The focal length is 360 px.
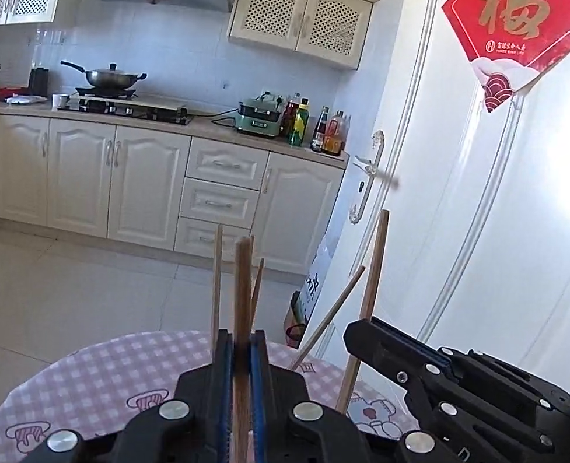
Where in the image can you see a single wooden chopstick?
[240,388]

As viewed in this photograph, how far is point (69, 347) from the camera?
118.2cm

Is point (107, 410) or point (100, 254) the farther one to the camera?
point (100, 254)

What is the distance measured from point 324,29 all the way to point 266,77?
0.50 meters

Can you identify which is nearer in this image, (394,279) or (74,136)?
(394,279)

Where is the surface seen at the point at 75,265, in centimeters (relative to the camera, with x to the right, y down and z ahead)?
(-110.2, 16.9, 167.5)

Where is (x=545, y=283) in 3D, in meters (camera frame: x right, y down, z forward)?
(0.369, 0.065, 0.406)

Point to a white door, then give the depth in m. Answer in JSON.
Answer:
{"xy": [530, 171], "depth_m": 0.453}

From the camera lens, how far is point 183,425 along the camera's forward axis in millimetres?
70

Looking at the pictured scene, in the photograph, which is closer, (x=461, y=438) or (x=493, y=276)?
(x=461, y=438)

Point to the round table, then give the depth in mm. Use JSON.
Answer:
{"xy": [99, 375], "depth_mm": 373}

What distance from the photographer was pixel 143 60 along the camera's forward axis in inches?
77.83

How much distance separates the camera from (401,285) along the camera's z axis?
0.73m

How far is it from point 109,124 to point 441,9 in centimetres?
158.5

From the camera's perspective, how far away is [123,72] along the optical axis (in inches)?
72.69

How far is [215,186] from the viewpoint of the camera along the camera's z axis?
6.048ft

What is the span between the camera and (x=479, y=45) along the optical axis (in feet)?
1.77

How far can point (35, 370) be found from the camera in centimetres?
100.9

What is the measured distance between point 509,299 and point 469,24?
516 mm

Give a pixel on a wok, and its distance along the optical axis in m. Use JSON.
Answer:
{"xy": [110, 77], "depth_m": 1.730}

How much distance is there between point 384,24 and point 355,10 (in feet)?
0.89
